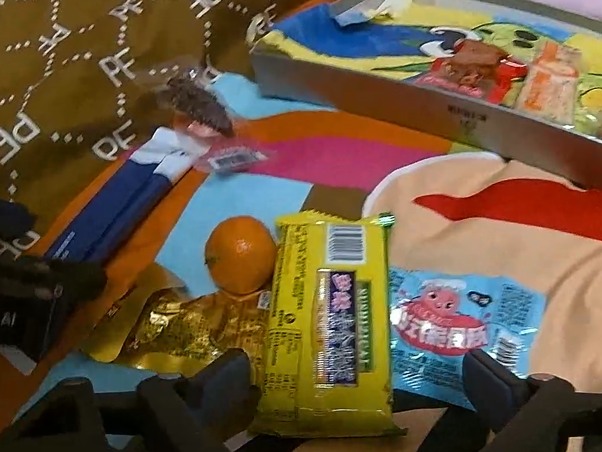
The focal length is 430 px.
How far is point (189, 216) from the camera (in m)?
0.223
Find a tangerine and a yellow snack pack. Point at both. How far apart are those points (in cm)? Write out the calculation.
Tangerine: at (239, 252), depth ≈ 19.0 cm
Yellow snack pack: at (328, 327), depth ≈ 17.3 cm
Gap across the image ≈ 5.1 cm
Depth gap = 19.0 - 17.3 = 1.7 cm
Total distance = sqrt(gap across the image^2 + depth gap^2) = sqrt(5.1^2 + 1.7^2) = 5.4 cm
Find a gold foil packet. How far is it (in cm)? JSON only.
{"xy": [178, 333], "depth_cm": 17.8}
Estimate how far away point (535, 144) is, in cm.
22.7
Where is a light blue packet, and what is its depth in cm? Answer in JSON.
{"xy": [456, 322], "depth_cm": 18.4}
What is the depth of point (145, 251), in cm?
21.2
